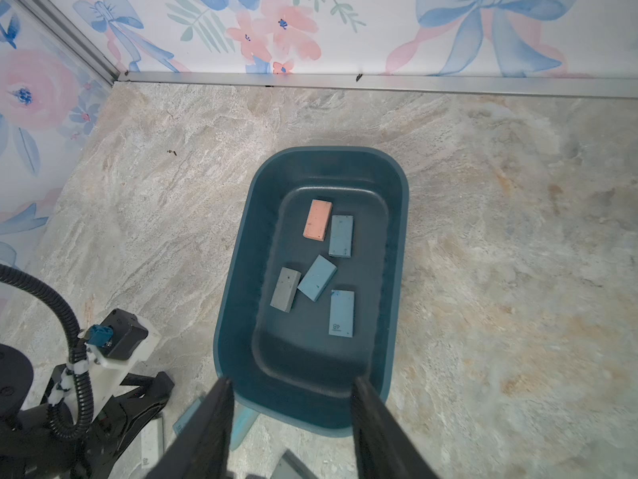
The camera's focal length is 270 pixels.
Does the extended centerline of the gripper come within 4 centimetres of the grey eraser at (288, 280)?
no

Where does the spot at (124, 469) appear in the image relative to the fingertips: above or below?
below

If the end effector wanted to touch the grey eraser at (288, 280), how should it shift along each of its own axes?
left: 0.8 centimetres; down: 8.9 centimetres; forward: 19.3 centimetres

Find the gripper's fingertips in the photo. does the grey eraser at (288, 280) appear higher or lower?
higher

